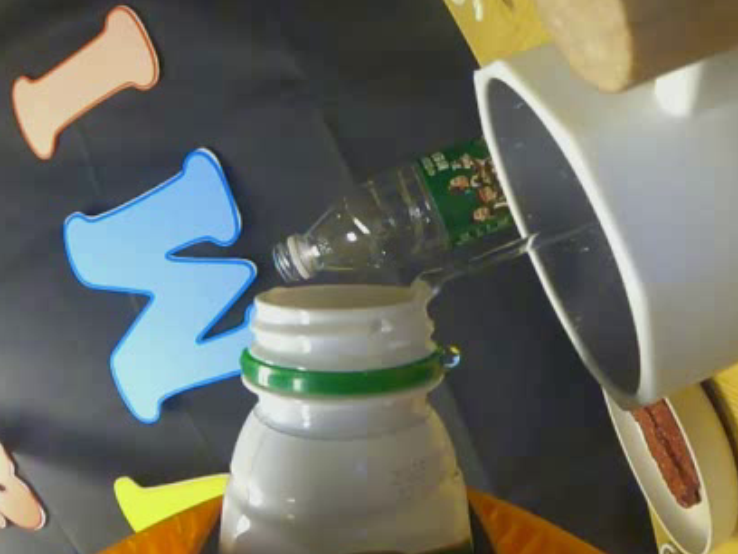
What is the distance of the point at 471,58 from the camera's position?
75.4 centimetres

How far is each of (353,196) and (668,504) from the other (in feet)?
1.08

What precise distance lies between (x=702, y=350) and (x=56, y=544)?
1.19 metres

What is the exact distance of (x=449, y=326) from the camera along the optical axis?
72.7 cm

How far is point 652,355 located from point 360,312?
5.1 cm

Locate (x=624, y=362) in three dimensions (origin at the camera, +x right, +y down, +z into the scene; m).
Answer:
(0.046, 0.018, 0.099)

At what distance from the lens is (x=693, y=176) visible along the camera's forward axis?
0.07 meters

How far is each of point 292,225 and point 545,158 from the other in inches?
27.61

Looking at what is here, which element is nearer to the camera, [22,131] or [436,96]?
[436,96]

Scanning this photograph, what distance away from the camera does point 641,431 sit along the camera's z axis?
1.215ft

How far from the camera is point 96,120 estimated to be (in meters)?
0.88

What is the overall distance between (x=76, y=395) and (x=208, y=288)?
331 mm

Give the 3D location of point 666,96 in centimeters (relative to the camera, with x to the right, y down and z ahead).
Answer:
(4.0, -2.7, 6.9)

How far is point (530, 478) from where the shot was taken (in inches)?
27.83

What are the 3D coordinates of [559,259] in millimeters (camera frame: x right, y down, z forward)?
(45, -4, 134)

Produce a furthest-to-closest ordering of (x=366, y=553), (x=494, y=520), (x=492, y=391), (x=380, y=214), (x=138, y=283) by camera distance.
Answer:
1. (x=138, y=283)
2. (x=492, y=391)
3. (x=380, y=214)
4. (x=494, y=520)
5. (x=366, y=553)

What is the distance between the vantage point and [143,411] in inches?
33.47

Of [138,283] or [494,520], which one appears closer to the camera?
[494,520]

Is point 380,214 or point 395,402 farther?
point 380,214

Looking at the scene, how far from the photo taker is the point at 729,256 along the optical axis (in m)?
0.07

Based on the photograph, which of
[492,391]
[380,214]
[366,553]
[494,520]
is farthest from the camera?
[492,391]

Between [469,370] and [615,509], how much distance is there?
0.992ft

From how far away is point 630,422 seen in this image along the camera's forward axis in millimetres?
387
